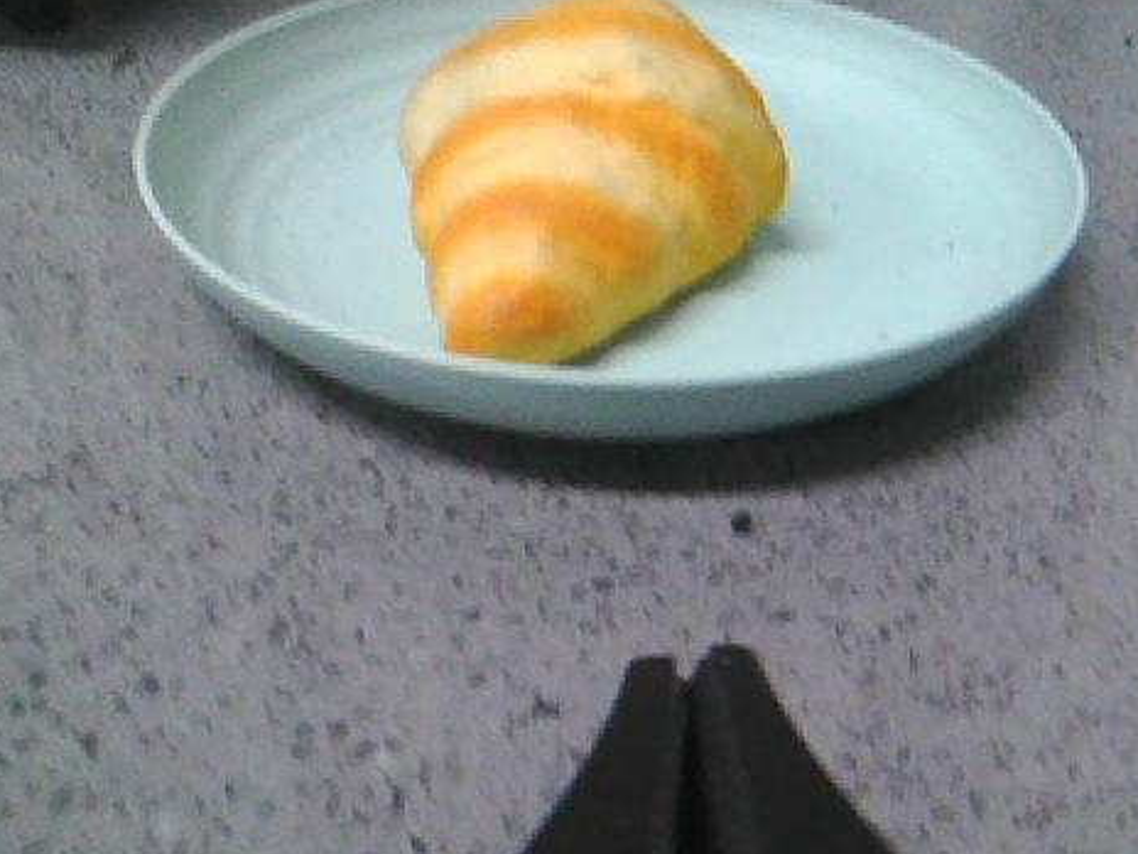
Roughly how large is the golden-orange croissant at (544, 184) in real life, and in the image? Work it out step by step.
Actual span: about 7.9 cm
Edge pixels: (420, 247), (752, 81)
Apparent span = sqrt((752 - 420)^2 + (247 - 81)^2) = 371 px
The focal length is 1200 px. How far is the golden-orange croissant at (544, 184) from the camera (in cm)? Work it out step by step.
Depth = focal length * actual span / apparent span = 1200 * 7.9 / 371 = 25.6 cm
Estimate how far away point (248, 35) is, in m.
0.294
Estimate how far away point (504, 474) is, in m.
0.213
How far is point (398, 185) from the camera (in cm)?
29.0
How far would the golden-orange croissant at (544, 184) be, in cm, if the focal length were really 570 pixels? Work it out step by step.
Depth = focal length * actual span / apparent span = 570 * 7.9 / 371 = 12.1 cm
